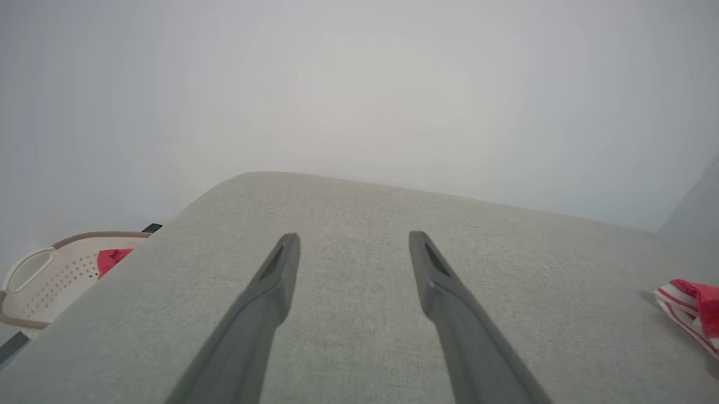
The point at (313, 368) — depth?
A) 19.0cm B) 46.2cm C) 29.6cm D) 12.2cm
A) 19.0cm
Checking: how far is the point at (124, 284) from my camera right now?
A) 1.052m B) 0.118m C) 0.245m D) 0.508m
C) 0.245m
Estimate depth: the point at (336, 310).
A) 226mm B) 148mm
A) 226mm
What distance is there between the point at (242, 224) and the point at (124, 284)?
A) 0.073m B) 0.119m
B) 0.119m
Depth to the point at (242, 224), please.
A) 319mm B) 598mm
A) 319mm
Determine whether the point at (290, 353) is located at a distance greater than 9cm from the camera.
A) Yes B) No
A) Yes
